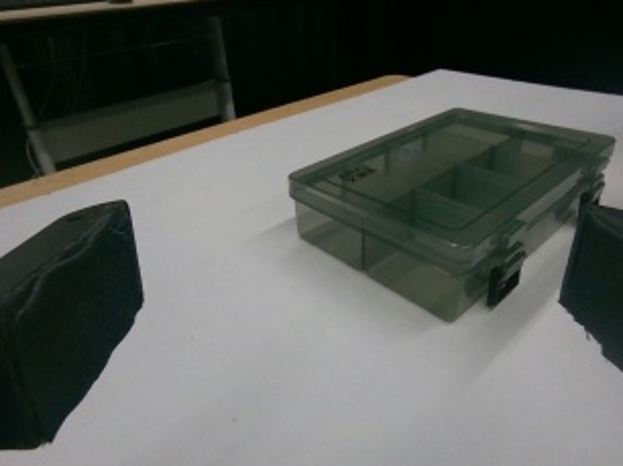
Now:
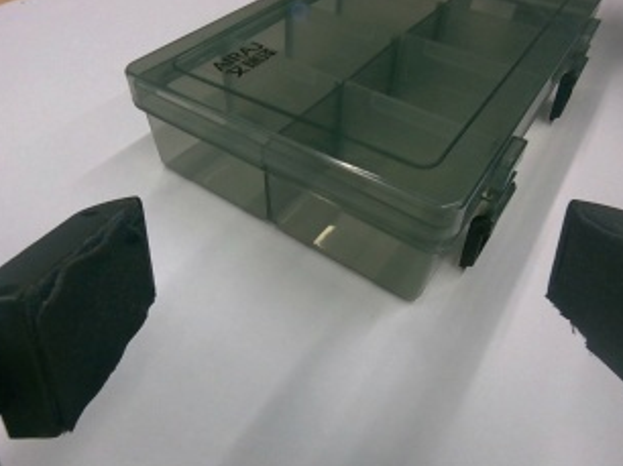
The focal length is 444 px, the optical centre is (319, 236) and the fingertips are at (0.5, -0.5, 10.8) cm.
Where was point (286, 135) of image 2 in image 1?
[378, 212]
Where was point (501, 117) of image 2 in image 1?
[510, 208]
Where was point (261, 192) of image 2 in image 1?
[359, 249]
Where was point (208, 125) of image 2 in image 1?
[333, 206]
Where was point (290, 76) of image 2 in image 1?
[383, 183]
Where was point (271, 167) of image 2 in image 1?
[365, 230]
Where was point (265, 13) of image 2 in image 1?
[372, 149]
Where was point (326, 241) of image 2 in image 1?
[400, 283]
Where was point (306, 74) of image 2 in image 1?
[394, 183]
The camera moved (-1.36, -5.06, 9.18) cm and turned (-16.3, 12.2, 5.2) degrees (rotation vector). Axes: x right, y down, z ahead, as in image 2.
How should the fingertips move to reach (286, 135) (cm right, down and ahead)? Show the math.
In image 1: (378, 212)
Lens distortion: small
Without the rotation = (378, 212) rotated by (16.3, -12.2, -5.2) degrees = (275, 79)
Shift in y = 79 - 135 = -56 px
Pixels from centre = 79 - 236 = -157 px
Depth = (focal length * move down - pixels from centre * move ahead) / shift = (444 * (-5.06) - (-157) * 9.18) / (-56) = (-2246.64 - (-1441.26)) / (-56) = -805.38 / (-56) = 14.4 cm
Right of the camera = (x - centre x) * depth / focal length = (286 - 319) * 14.4 / 444 = -1.1 cm
Down from the camera = (y - centre y) * depth / focal length = (135 - 236) * 14.4 / 444 = -3.3 cm
From the fingertips = (right, down, depth) - fingertips = (-1.1, -3.3, 14.4) - (0.5, -0.5, 10.8) = (-1.6, -2.8, 3.6) cm
Would the fingertips close on that exact spot? no
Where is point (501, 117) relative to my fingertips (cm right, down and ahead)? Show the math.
In image 1: (510, 208)
Lens distortion: small
Without the rotation = (510, 208) rotated by (16.3, -12.2, -5.2) degrees = (405, 68)
Shift in x = 405 - 501 = -96 px
Pixels from centre = 405 - 319 = 86 px
Depth = (focal length * move right - pixels from centre * move ahead) / shift = (444 * (-1.36) - 86 * 9.18) / (-96) = (-603.84 - 789.48) / (-96) = -1393.32 / (-96) = 14.5 cm
Right of the camera = (x - centre x) * depth / focal length = (501 - 319) * 14.5 / 444 = 5.9 cm
Down from the camera = (y - centre y) * depth / focal length = (117 - 236) * 14.5 / 444 = -3.9 cm
From the fingertips = (right, down, depth) - fingertips = (5.9, -3.9, 14.5) - (0.5, -0.5, 10.8) = (5.4, -3.4, 3.7) cm
Would the fingertips close on that exact spot? no
